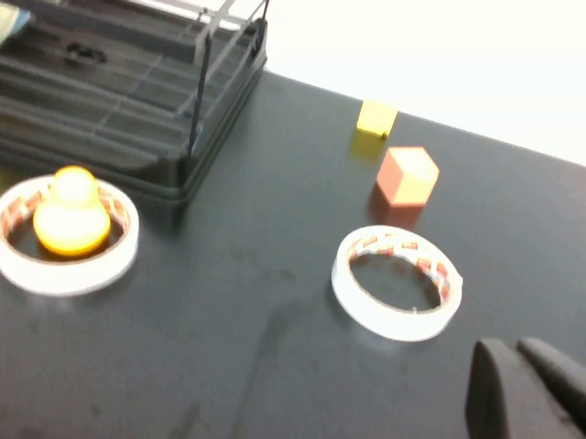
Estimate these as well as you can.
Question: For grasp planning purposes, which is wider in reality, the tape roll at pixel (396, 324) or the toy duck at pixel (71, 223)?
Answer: the tape roll

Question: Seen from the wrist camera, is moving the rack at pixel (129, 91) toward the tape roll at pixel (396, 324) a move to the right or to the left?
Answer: right

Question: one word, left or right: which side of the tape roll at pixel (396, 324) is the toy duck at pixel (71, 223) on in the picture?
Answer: left

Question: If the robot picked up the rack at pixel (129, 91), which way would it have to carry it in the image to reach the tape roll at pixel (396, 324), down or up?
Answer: down

